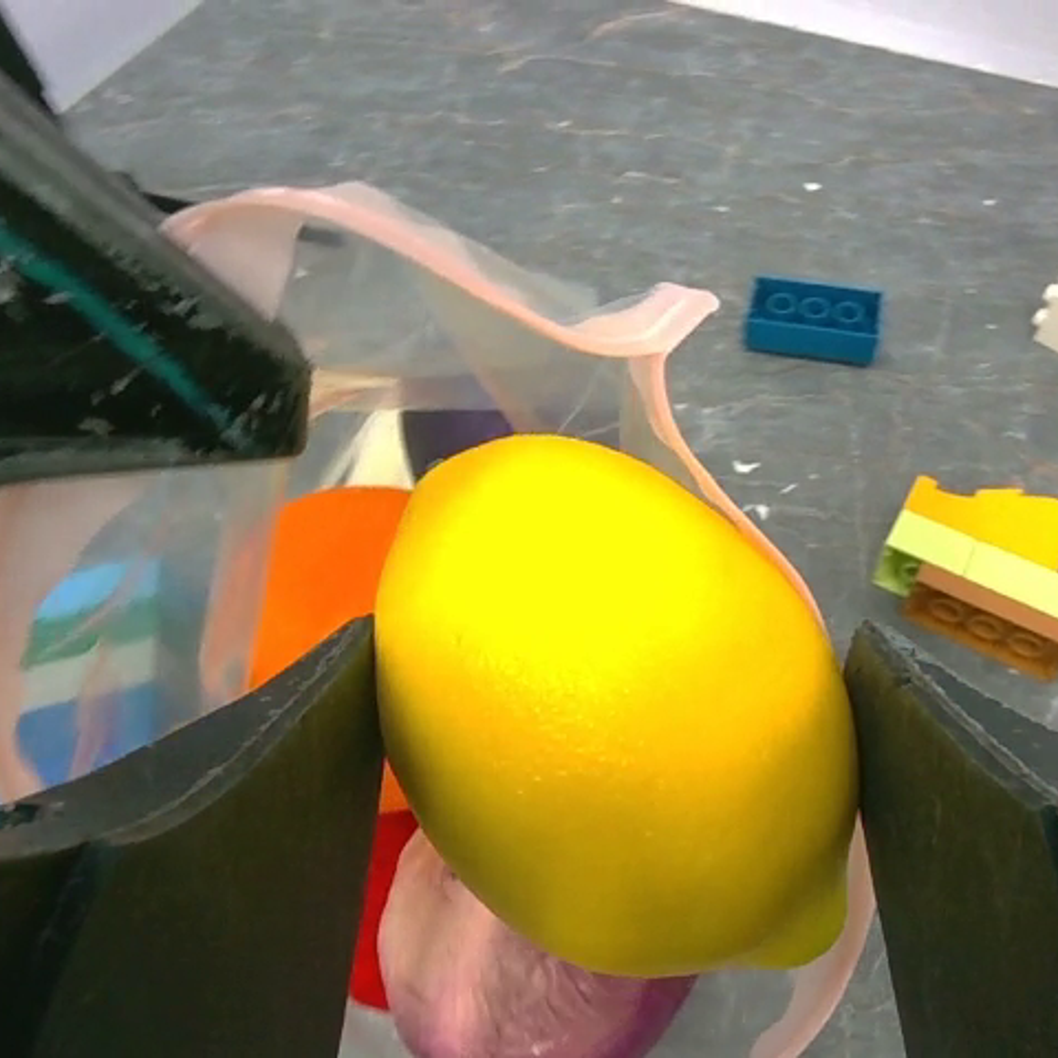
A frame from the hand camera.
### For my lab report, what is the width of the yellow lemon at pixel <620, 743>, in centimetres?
6.2cm, roughly.

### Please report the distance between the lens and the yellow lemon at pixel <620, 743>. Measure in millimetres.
Its depth is about 115mm.

